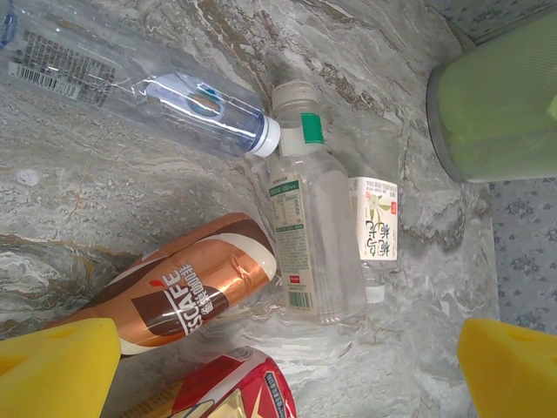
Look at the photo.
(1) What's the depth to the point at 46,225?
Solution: approximately 20.4 centimeters
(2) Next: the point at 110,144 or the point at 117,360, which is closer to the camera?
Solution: the point at 117,360
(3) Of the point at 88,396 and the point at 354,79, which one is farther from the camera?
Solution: the point at 354,79
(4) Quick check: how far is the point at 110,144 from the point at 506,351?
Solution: approximately 24.1 centimeters
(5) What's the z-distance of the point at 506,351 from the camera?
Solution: approximately 7.4 centimeters
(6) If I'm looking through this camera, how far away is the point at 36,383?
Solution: approximately 6.5 centimeters
